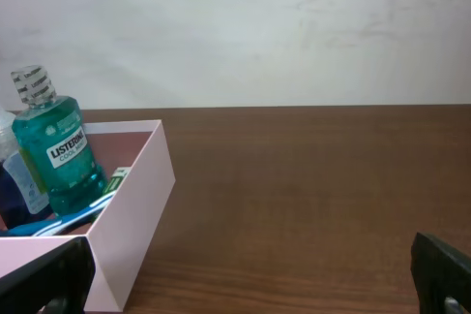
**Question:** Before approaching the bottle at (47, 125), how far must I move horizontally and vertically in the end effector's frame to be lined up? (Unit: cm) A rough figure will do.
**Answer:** 21 cm to the left, 5 cm down

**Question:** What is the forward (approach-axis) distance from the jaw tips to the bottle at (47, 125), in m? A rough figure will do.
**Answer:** 0.23 m

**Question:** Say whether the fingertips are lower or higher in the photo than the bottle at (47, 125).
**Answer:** lower

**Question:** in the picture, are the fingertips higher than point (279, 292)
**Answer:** yes

